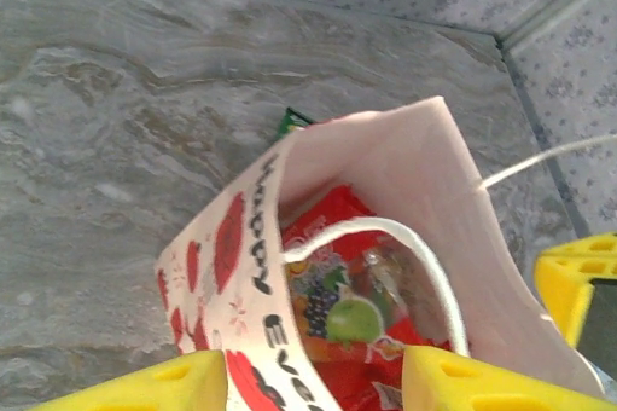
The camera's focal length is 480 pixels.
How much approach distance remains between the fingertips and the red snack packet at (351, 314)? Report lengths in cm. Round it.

Still 17 centimeters.

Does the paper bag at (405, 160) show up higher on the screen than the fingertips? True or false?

True.

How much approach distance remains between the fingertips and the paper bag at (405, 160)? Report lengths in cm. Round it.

Still 22 centimeters.

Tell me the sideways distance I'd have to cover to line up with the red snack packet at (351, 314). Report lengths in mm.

26 millimeters to the right.

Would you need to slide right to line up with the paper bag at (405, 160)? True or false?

True

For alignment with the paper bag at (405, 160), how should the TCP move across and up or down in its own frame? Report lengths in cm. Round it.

Move the gripper 6 centimeters to the right and 4 centimeters down.

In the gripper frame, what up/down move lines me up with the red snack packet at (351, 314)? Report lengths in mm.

Go 127 millimeters down.

